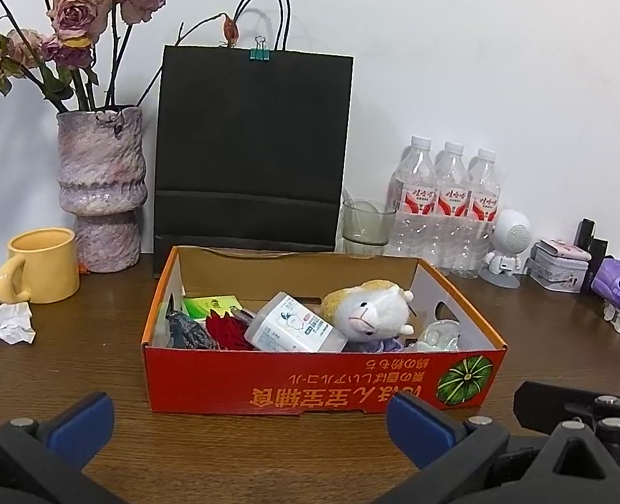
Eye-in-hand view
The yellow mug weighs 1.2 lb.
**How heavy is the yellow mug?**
1.2 lb

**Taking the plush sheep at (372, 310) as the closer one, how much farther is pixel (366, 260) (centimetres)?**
17.3 centimeters

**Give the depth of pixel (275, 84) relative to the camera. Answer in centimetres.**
54.0 centimeters

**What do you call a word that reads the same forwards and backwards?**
A word that reads the same in both directions is called a palindrome.

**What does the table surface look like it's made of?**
Dark brown wood

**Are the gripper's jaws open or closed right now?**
The gripper is open, with a wide gap between its blue-padded fingers.

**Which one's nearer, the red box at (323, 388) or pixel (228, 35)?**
The red box at (323, 388)

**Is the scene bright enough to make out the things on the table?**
Yes, the scene is lit well enough to see the things on the table clearly.

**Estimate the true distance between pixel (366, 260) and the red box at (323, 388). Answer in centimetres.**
25.0 centimeters

